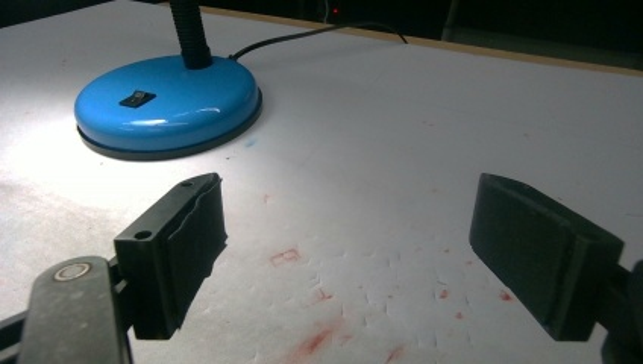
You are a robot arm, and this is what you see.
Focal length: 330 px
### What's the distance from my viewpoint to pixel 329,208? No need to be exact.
Its depth is about 19 centimeters.

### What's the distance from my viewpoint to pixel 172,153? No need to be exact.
Its depth is about 22 centimeters.

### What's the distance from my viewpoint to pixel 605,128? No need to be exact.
Its depth is about 26 centimeters.

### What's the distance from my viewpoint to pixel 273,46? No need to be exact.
Its depth is about 40 centimeters.

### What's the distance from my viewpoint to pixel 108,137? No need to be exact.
Its depth is about 22 centimeters.

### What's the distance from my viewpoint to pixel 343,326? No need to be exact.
Its depth is about 14 centimeters.

